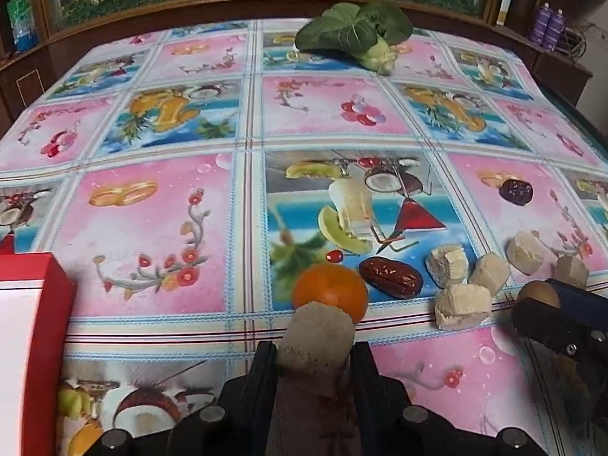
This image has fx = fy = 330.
Suppose the arm on whichever side of the frame is closer handles the dark date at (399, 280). Is that the right-side arm?
[A] no
[B] yes
[B] yes
If the robot collected items in top-down order as shown in the photo, which of the purple bottle at (538, 31) or the dark date would be collected earlier?
[A] the dark date
[B] the purple bottle
[B] the purple bottle
For someone standing behind the camera and facing the same way, is the brown round fruit at (538, 290) to their left or right of the dark date?
[A] left
[B] right
[B] right
Imagine wiping the image blank with a sideways stroke beginning at the right border. Does the brown round fruit at (538, 290) vanish ahead of the centre point?
[A] yes
[B] no
[A] yes
By the rule that equal-sized things look smaller with distance, which of two equal-sized objects at these positions would seem smallest, the purple bottle at (538, 31) or the dark date?
[A] the purple bottle
[B] the dark date
[A] the purple bottle
If someone denied that the brown round fruit at (538, 290) is nearer the camera than the purple bottle at (538, 31), would they be right or wrong?
[A] right
[B] wrong
[B] wrong
